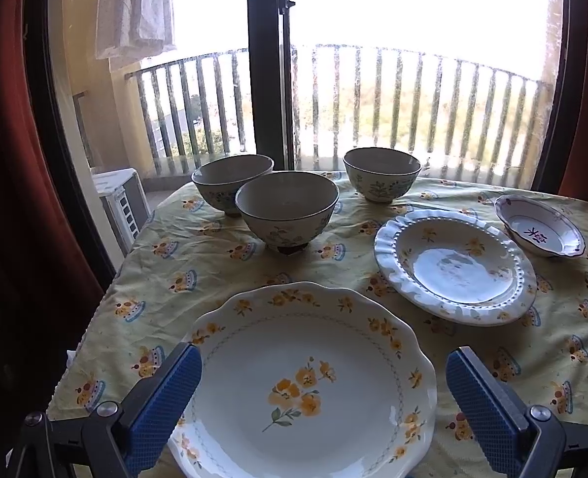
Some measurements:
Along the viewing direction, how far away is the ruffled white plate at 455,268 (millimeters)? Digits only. 336
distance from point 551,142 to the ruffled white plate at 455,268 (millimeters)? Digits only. 637
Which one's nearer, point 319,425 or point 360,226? point 319,425
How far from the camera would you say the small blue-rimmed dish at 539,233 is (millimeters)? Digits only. 388
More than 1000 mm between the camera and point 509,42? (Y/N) N
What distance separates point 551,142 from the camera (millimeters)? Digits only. 578
